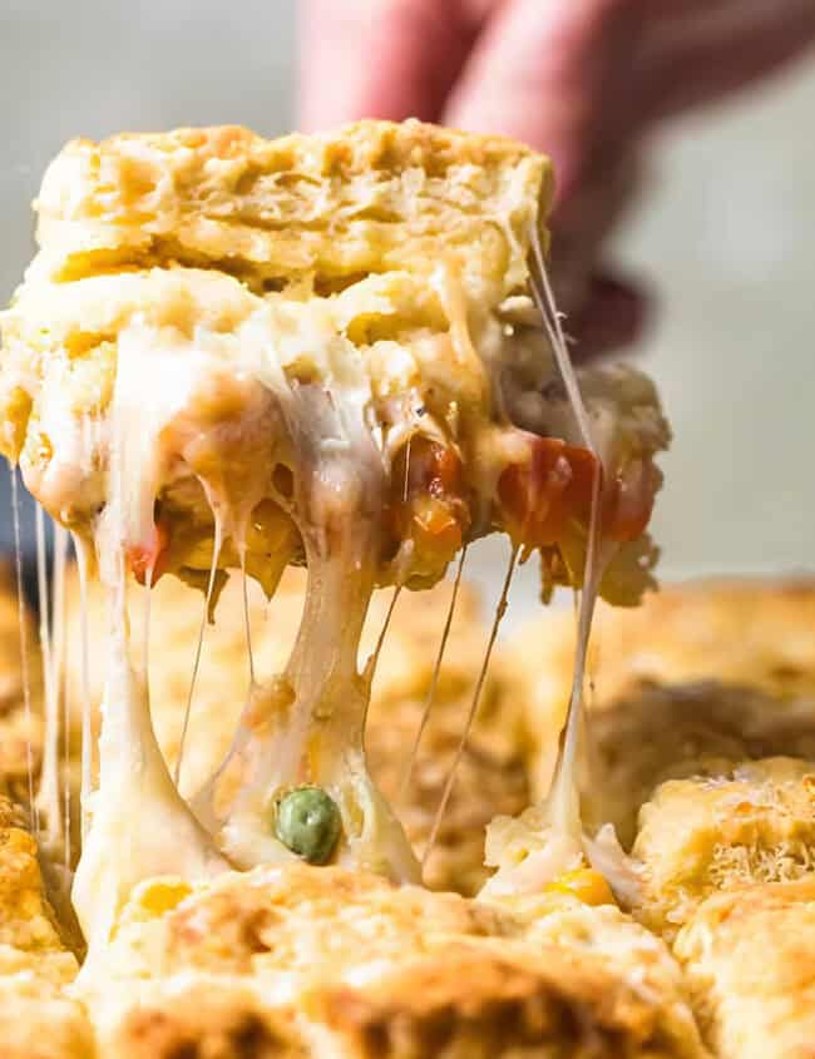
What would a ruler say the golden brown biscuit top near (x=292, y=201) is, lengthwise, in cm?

5.7 cm

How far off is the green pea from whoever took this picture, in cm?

24.5 cm

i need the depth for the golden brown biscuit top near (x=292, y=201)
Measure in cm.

26.1 cm

